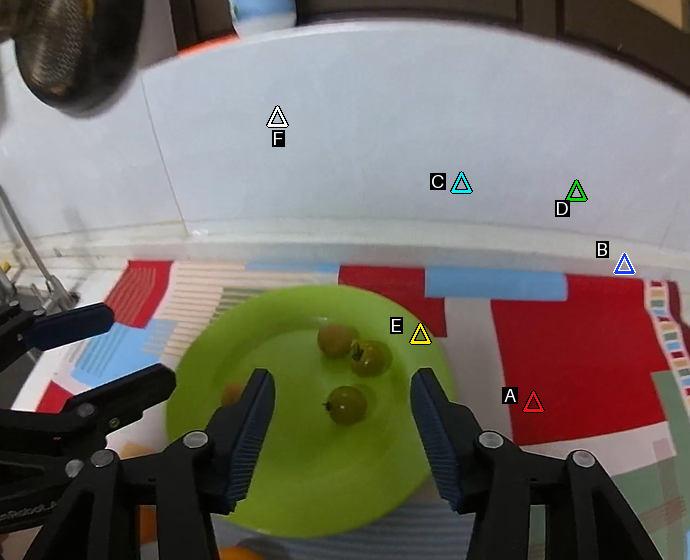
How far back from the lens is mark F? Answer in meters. 0.264 m from the camera.
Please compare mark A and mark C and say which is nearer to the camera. That's mark A.
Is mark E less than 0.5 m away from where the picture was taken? yes
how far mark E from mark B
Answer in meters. 0.266 m
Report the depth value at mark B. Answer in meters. About 0.280 m.
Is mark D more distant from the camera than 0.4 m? no
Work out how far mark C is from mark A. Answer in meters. About 0.200 m apart.
